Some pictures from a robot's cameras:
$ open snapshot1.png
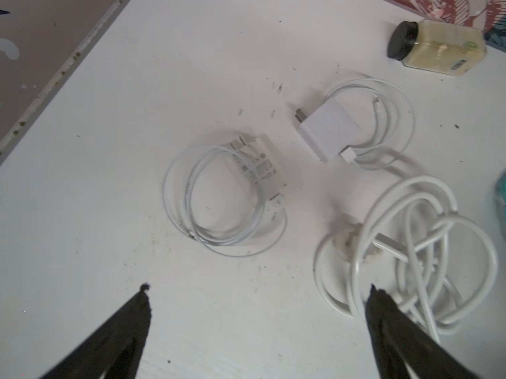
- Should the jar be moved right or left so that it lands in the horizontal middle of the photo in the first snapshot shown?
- left
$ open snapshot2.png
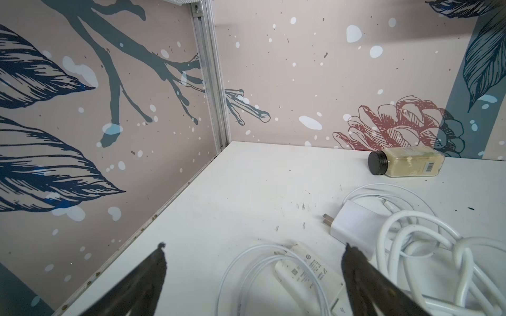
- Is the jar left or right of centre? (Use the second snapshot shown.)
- right
